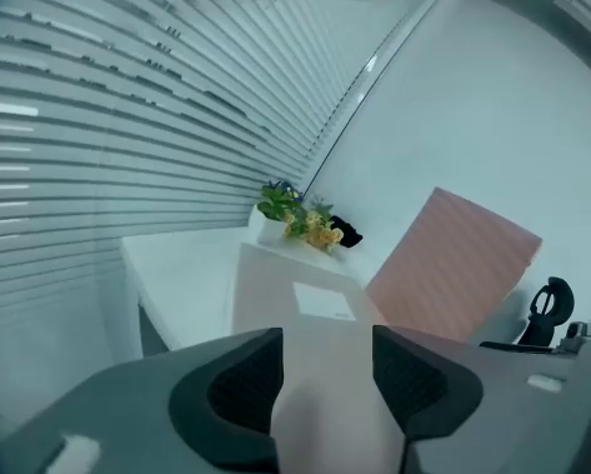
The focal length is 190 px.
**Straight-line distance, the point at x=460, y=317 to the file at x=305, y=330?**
26.7cm

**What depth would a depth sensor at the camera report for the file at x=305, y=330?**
18.6cm

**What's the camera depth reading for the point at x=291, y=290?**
24.0cm

